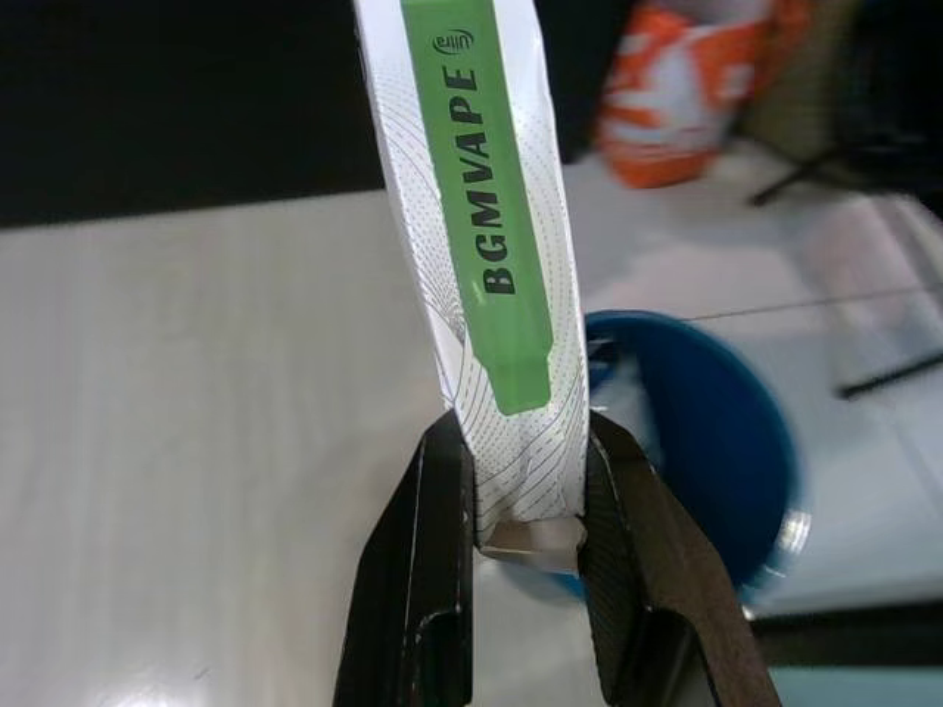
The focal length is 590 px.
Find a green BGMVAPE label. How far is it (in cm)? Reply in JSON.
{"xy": [453, 33], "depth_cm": 9.3}
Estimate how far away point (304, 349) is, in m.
0.815
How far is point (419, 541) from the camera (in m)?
0.070
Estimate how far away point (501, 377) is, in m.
0.087
